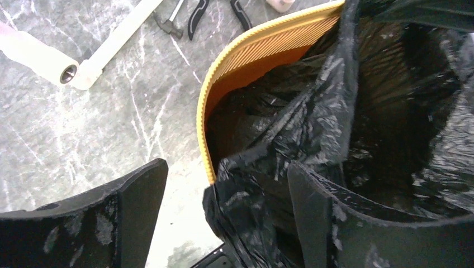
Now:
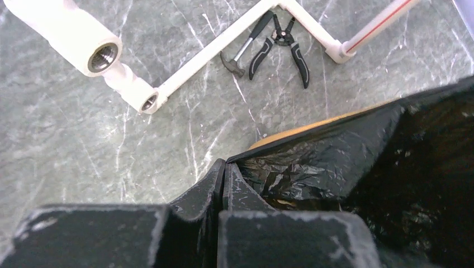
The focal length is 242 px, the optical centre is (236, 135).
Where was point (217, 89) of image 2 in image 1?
[156, 54]
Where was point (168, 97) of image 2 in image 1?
[103, 69]
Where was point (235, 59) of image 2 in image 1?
[170, 19]
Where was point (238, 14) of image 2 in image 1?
out of view
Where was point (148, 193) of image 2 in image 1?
[101, 172]
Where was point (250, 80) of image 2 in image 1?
[191, 40]
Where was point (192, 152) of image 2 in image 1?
[139, 124]
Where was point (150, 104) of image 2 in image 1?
[71, 75]
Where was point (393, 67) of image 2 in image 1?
hidden
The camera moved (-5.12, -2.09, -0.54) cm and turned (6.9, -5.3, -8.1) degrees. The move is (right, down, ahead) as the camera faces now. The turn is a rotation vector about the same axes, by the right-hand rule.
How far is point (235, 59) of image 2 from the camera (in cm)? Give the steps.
Match in image 1: (170, 19)
Lens distortion: small
Corrected for the turn = (170, 19) rotated by (-6.9, 5.3, 8.1) degrees = (210, 49)
Parallax in x = 210 - 235 = -25 px
Pixels from centre = 210 - 236 = -26 px
Depth = (focal length * move right - pixels from centre * move ahead) / parallax = (242 * (-5.12) - (-26) * (-0.54)) / (-25) = (-1239.04 - 14.04) / (-25) = -1253.08 / (-25) = 50.1 cm
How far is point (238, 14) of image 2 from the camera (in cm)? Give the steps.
Match in image 1: out of view, so can't triangulate
Depth ~ 52.0 cm
